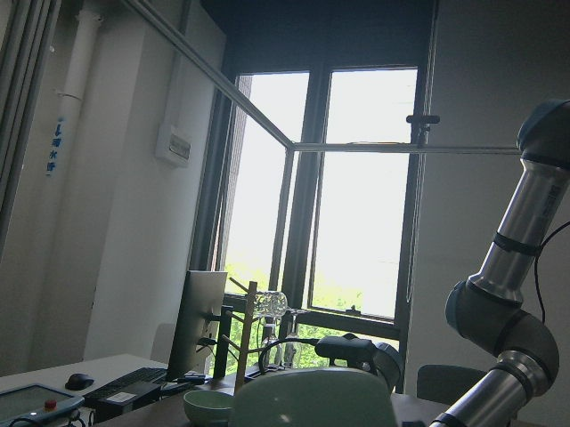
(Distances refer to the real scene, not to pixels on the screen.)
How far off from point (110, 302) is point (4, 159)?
2.151 meters

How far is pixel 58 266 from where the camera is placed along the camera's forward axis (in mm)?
2540

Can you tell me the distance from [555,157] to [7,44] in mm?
951

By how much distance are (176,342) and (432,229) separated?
6.029ft

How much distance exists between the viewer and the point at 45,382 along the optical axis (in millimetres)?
1395

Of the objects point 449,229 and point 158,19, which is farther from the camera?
point 449,229

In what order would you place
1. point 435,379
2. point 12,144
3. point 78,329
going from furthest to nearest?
point 78,329 → point 435,379 → point 12,144

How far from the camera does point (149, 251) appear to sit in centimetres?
288.8

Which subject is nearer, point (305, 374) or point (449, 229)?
point (305, 374)

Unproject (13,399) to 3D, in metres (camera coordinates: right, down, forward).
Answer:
(-0.766, 0.520, 1.160)

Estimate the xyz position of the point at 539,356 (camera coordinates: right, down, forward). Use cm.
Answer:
(47.2, 26.1, 76.7)

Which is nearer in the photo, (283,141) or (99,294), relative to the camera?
(283,141)

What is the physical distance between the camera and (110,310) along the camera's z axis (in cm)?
259.3

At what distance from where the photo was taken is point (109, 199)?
8.276 feet

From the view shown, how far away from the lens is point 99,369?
163.5 centimetres

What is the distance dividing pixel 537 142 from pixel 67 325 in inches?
100.99

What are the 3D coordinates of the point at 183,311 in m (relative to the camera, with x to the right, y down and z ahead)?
(-0.296, 0.277, 1.196)

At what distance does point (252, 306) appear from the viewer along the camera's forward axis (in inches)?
46.89

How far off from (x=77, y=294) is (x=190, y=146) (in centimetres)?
129.7

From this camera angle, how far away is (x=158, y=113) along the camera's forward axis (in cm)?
284.9

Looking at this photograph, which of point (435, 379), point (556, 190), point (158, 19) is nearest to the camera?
point (556, 190)

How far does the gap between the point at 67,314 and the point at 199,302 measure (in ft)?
5.120

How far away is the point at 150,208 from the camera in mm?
2865
